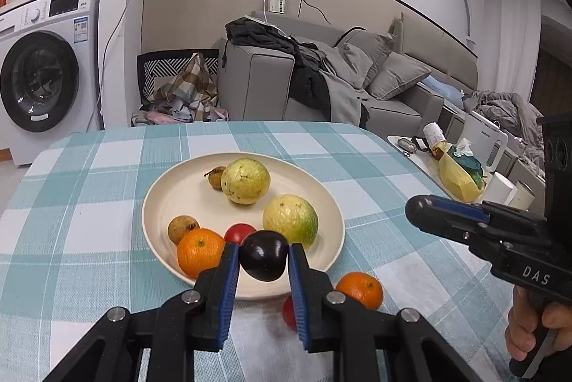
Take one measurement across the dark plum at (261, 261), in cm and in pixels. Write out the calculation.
Real span ≈ 2.5 cm
Edges: (258, 280), (267, 230)
Span in the image = √((267 − 258)² + (280 − 230)²) = 51 px
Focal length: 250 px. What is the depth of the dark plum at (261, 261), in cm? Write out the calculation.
Distance from the camera = focal length × real span / span in the image = 250 × 2.5 / 51 = 12.3 cm
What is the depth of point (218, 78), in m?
1.394
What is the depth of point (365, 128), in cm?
115.8
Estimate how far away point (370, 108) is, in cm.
111.5
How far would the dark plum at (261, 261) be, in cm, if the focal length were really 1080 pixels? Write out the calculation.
Distance from the camera = focal length × real span / span in the image = 1080 × 2.5 / 51 = 52.9 cm
